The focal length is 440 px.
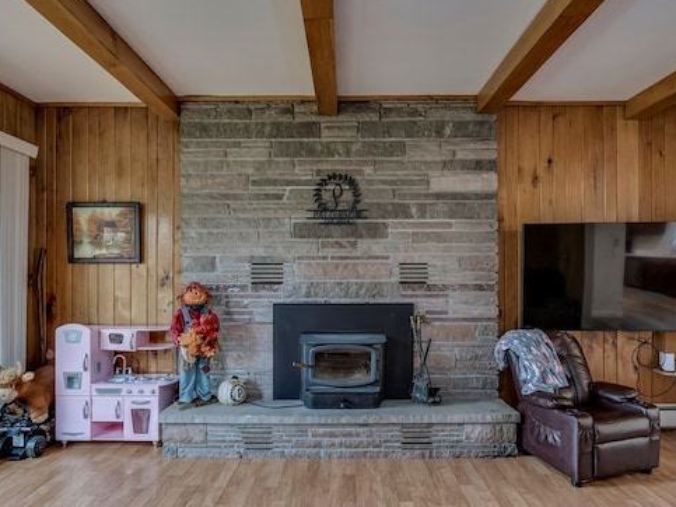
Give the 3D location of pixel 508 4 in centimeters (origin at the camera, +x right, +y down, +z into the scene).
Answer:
(91, -132, 239)

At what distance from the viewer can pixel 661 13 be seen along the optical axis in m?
2.47

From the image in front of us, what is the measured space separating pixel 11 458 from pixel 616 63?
16.7 ft

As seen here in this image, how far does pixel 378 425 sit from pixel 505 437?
0.95 metres

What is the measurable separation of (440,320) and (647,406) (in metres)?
1.51

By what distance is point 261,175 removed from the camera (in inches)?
147

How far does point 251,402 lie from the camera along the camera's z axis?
139 inches

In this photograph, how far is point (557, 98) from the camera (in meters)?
3.73

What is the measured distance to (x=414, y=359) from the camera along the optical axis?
11.9 ft

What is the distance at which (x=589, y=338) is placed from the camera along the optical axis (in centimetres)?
377

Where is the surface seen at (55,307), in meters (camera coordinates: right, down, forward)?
(-2.42, 0.46, 3.81)

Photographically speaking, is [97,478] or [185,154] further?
[185,154]

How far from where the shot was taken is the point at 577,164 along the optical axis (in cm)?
383

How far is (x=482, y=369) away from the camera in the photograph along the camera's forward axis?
364cm

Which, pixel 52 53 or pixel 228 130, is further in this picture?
pixel 228 130

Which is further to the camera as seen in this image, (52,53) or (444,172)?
(444,172)

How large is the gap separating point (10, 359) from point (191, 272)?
1.44 m

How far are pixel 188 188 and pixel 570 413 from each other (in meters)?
3.30

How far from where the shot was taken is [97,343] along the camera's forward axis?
139 inches

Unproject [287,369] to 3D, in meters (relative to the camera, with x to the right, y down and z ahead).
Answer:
(-0.41, 0.95, 3.63)

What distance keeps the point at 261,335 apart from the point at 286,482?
3.94 feet
